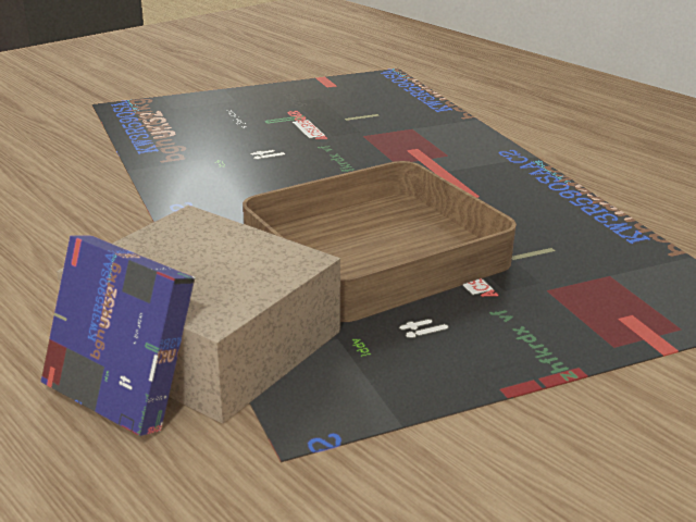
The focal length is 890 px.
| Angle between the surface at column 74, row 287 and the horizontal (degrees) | 66 |
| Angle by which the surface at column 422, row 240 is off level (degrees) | 0 |
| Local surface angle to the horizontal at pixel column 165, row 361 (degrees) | 90 |
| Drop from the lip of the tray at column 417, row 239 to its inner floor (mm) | 27 |
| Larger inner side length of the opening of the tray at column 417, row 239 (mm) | 144 |
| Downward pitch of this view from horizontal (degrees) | 29 |
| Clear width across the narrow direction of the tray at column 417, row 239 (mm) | 129 |
